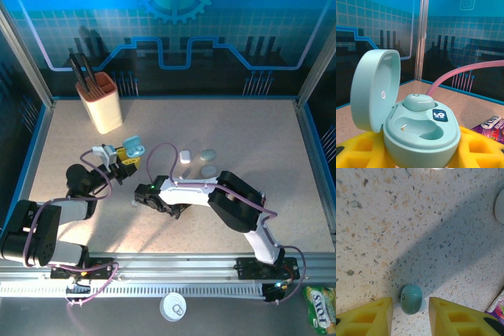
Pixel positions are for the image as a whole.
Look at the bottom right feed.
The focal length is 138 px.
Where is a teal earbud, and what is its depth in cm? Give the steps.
Location: (411, 298)
Endpoints: (411, 284), (411, 314)
Apparent span = 314 − 284 = 30 px
Real span ≈ 2.0 cm
Depth = focal length × real span / apparent span = 138 × 2.0 / 30 = 9.2 cm
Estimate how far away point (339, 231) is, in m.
0.067
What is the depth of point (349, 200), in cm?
6.6
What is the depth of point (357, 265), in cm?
7.7
